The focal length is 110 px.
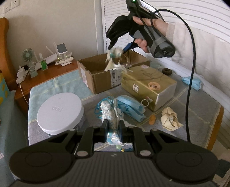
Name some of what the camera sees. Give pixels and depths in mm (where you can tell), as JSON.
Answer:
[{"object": "crumpled cream pouch", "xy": [170, 118], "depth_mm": 197}, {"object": "nightstand", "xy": [57, 71], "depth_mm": 585}, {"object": "white round lid", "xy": [60, 113], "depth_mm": 171}, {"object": "dark ring", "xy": [166, 71]}, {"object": "gold box", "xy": [149, 85], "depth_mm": 236}, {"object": "blue-and-white embroidered pouch", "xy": [109, 113], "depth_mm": 137}]

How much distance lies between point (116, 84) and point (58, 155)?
0.291m

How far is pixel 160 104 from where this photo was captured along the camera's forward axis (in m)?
0.247

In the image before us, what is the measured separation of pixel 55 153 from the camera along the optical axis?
0.054m

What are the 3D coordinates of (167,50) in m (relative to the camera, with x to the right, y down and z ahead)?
(0.091, -0.079, 0.154)

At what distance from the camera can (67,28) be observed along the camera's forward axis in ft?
2.342

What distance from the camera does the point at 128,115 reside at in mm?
249

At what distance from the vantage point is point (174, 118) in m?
0.202

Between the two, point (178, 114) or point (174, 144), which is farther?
point (178, 114)

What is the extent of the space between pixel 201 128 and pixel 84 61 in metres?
0.421

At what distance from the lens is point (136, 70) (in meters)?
0.291

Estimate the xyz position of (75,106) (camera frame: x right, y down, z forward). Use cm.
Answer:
(-6.9, 1.7, 18.4)

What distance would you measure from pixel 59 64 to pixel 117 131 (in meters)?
0.709

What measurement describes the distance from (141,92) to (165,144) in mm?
202

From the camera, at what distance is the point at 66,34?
0.740 m

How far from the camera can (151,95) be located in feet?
0.762

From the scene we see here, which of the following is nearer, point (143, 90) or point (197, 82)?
point (143, 90)
